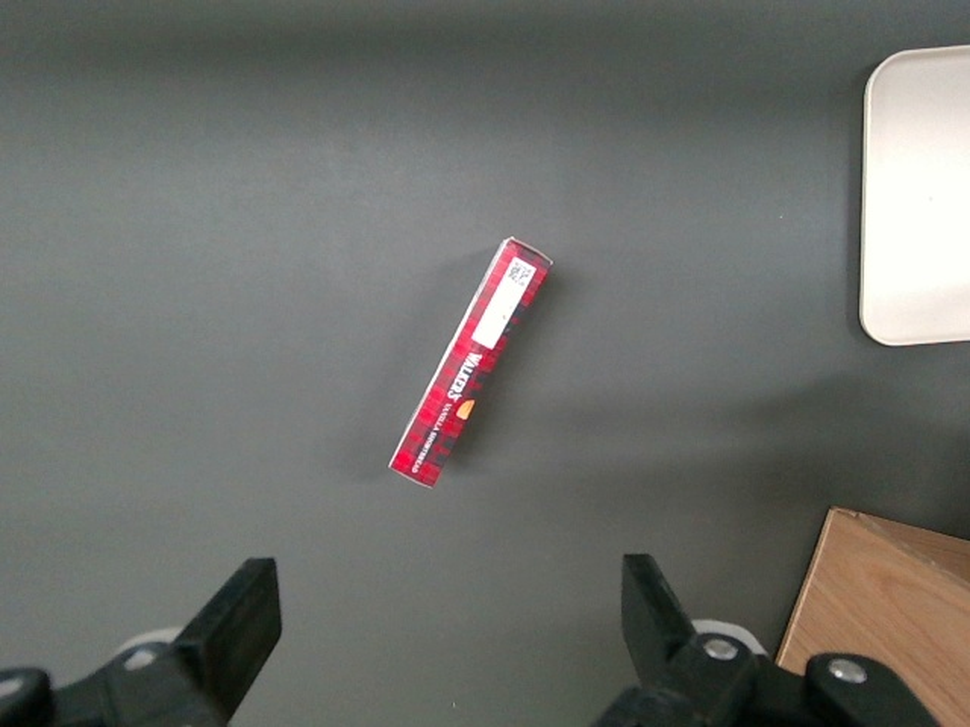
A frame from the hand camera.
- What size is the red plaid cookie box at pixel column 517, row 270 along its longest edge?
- ~8.4 inches.
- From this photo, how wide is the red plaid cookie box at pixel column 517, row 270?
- ~1.5 inches.
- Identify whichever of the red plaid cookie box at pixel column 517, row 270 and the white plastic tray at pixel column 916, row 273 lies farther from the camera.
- The white plastic tray.
